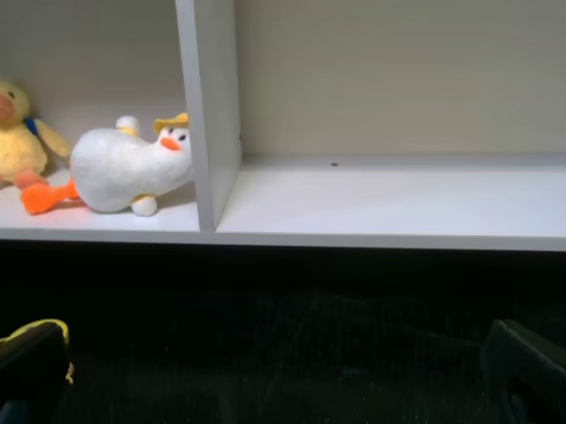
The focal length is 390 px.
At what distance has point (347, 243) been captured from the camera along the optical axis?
1.048 ft

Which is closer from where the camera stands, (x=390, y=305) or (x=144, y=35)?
(x=390, y=305)

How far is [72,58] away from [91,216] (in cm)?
20.5

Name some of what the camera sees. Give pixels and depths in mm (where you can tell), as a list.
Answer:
- white divider (208,112): 291 mm
- stick (52,326)
- white goose plush (117,167): 320 mm

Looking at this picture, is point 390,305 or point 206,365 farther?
point 390,305

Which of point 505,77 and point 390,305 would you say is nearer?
point 390,305

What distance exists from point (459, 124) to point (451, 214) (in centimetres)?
18.4

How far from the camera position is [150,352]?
0.32m

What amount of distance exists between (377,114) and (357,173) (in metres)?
0.09

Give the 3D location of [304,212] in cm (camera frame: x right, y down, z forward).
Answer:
(1.9, 0.1, 35.1)

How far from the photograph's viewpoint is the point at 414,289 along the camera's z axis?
0.39 metres

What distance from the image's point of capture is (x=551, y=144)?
0.49m

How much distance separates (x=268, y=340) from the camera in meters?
0.33

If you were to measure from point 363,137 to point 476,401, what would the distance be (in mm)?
307

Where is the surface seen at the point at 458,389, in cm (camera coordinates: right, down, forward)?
(12.8, 13.1, 29.2)

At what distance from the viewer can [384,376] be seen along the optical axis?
0.30 meters

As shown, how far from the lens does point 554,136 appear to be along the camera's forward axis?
490 millimetres

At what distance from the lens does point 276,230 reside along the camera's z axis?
1.055 feet
